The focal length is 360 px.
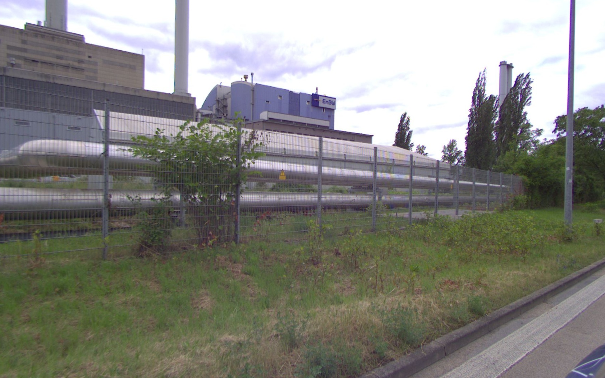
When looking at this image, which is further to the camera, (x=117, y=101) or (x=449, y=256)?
(x=449, y=256)

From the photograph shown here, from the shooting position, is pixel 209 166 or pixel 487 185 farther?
pixel 487 185

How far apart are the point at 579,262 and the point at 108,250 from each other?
362 inches

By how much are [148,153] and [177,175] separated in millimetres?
659

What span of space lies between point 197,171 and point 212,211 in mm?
848

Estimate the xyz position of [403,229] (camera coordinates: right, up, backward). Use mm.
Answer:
(3352, -1286, -11940)

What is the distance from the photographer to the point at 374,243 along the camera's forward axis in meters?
8.88

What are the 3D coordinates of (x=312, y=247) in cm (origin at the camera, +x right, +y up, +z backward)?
(22, -126, -803)

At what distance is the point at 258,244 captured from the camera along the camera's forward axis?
7.14m

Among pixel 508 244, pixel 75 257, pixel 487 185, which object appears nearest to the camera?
pixel 75 257

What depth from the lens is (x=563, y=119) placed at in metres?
37.6

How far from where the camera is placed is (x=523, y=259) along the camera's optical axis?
8076mm

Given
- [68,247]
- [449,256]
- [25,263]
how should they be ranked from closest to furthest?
[25,263]
[68,247]
[449,256]

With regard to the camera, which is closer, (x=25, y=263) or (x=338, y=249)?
(x=25, y=263)

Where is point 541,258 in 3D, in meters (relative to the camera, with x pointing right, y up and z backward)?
(5.27, -1.48, -7.95)

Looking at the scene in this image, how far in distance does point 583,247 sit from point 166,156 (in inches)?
408

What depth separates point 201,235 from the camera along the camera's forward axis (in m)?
6.99

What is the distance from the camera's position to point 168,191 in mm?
6389

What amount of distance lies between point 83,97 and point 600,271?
10.2m

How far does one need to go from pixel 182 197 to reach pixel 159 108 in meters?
1.56

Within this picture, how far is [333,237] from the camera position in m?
8.99

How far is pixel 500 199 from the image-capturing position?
21616 millimetres

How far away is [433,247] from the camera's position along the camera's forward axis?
344 inches
